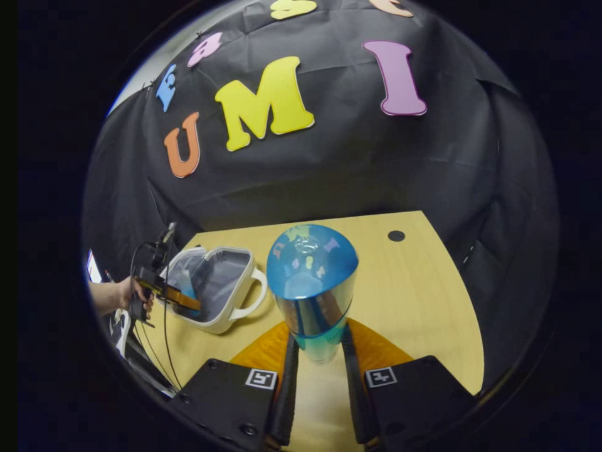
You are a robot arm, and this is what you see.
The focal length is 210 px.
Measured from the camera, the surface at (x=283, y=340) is 4.1 inches away.
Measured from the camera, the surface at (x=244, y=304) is 19.7 inches away.
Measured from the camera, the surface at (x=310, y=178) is 29.2 inches away.
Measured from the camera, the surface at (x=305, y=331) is 3.2 inches away.
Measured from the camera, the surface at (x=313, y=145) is 26.2 inches away.
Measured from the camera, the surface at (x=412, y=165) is 24.5 inches away.
